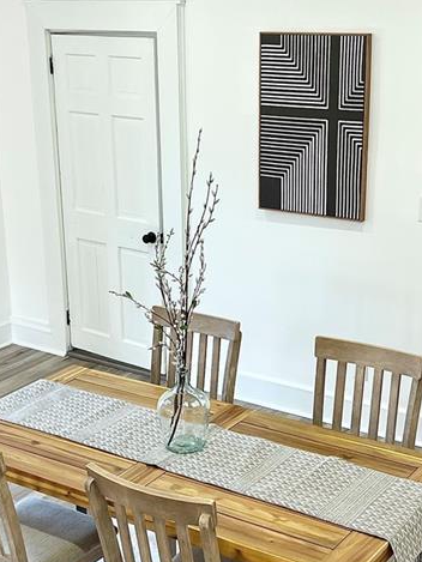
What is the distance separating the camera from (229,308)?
16.5 feet

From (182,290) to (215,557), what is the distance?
866mm

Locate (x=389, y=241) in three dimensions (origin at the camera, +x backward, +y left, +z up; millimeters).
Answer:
(-4457, -838, 187)

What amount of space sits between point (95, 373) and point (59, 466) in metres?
0.78

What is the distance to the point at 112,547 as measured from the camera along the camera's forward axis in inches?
105

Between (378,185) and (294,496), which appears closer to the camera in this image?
(294,496)

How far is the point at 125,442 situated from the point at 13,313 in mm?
3037

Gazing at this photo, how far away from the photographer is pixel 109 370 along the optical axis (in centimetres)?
554

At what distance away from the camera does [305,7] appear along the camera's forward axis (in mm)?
4386

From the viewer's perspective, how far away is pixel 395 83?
4247mm

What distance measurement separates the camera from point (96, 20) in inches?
199

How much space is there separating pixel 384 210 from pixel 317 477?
1.86 metres

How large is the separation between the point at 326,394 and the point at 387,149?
132 cm

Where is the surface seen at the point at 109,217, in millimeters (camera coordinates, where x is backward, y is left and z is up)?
(-5389, 578, 363)

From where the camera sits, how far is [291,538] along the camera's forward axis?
2.60 m

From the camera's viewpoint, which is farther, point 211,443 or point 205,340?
point 205,340

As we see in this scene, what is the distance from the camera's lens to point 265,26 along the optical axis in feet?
14.8

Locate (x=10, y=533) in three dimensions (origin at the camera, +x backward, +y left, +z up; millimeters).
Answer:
(-2811, 595, -750)

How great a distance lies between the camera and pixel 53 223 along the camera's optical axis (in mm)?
5629

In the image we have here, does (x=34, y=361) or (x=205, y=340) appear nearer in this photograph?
(x=205, y=340)

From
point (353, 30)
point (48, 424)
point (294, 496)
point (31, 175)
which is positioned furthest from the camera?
point (31, 175)

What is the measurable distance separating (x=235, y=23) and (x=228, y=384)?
76.0 inches

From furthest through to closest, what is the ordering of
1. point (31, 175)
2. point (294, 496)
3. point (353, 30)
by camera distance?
point (31, 175), point (353, 30), point (294, 496)
